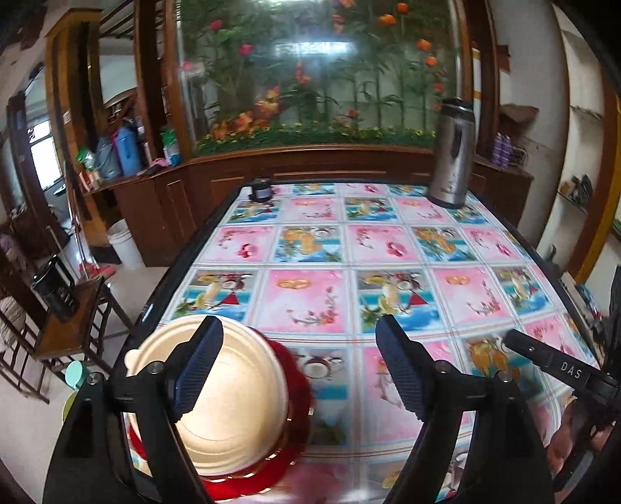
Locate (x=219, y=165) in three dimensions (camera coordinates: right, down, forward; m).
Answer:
(-0.483, -0.541, 1.335)

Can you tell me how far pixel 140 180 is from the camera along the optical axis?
123.5cm

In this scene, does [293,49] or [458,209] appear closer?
[458,209]

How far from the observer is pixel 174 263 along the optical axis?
1.476 feet

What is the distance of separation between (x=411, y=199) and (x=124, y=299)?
182.3cm

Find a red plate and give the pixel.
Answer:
(272, 477)

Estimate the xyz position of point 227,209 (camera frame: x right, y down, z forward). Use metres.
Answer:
(-0.195, -0.122, 0.629)

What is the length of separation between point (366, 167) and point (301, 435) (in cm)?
138.0

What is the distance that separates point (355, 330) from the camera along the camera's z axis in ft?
0.997

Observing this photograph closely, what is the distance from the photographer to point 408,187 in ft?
2.221

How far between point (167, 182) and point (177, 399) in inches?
61.26

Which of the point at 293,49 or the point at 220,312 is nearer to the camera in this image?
the point at 220,312

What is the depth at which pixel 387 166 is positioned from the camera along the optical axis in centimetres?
128.5

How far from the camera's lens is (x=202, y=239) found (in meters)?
0.514

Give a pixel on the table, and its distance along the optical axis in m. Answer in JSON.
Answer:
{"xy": [388, 248], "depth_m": 0.438}

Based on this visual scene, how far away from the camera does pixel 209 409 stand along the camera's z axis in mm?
184

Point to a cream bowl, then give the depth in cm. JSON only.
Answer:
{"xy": [229, 407], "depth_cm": 18.6}

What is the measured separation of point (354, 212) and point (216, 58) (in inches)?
50.68

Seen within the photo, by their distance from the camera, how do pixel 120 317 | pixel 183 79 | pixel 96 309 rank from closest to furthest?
pixel 96 309 < pixel 120 317 < pixel 183 79

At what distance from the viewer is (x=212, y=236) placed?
524 millimetres
